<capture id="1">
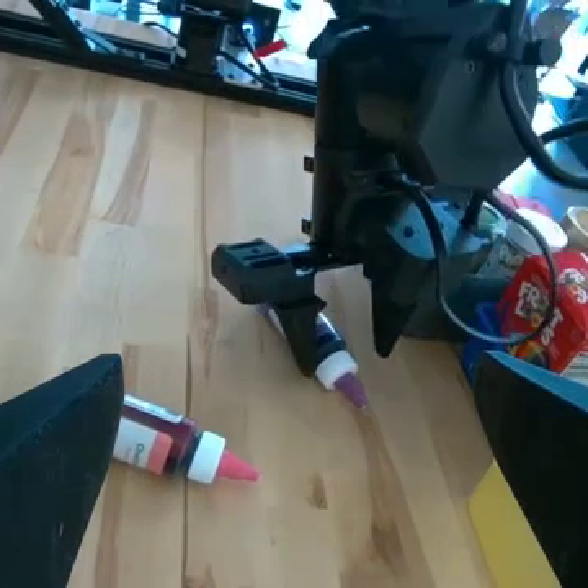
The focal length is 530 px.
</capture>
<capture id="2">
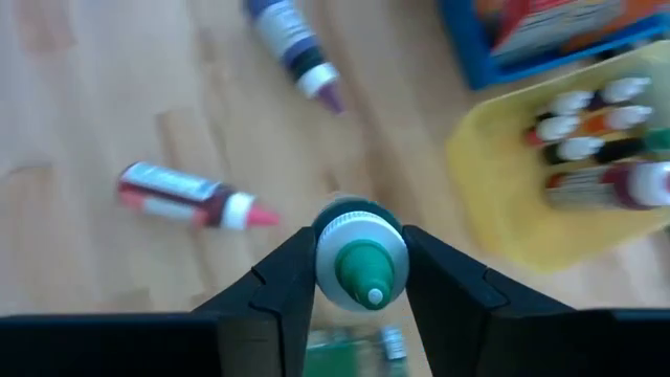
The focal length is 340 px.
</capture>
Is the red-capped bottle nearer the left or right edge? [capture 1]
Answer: left
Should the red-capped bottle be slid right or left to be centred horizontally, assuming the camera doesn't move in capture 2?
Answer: right
